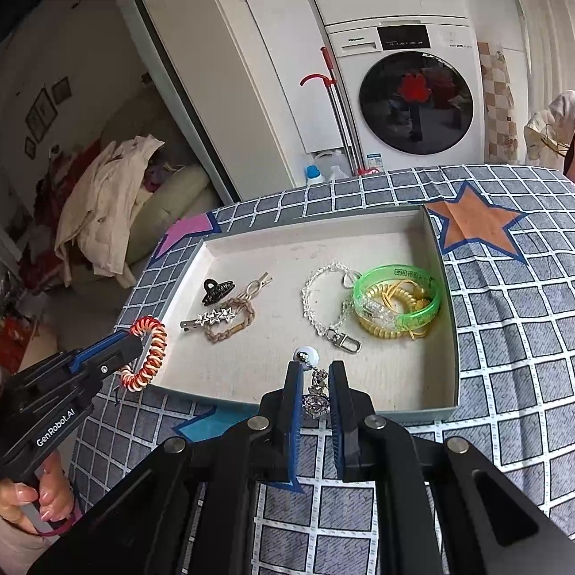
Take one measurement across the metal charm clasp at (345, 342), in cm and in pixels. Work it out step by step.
Actual size ≈ 3.3 cm
Endpoints: (325, 333), (360, 349)
Size in the image = √((360 − 325)² + (349 − 333)²) = 38 px
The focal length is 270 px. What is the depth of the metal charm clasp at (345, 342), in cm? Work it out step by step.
Distance = focal length × actual size / size in the image = 270 × 3.3 / 38 = 23.4 cm
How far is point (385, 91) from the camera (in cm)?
83.2
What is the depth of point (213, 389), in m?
0.236
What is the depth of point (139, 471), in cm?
5.2
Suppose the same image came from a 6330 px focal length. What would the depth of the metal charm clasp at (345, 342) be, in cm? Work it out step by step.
Distance = focal length × actual size / size in the image = 6330 × 3.3 / 38 = 549.7 cm
